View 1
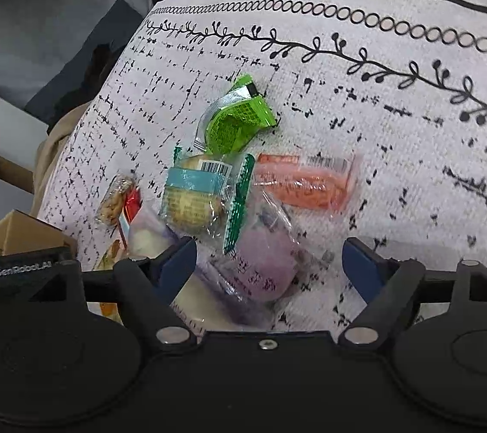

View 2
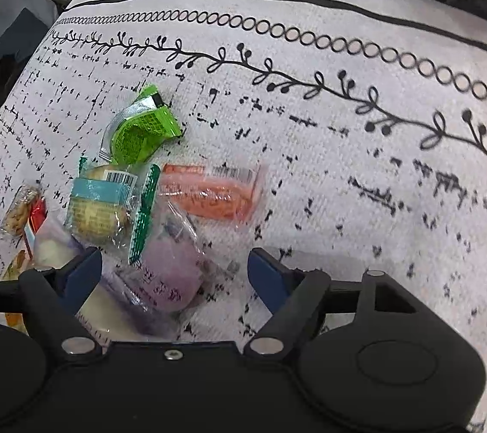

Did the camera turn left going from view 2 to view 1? yes
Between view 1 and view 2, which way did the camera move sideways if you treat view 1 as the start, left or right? right
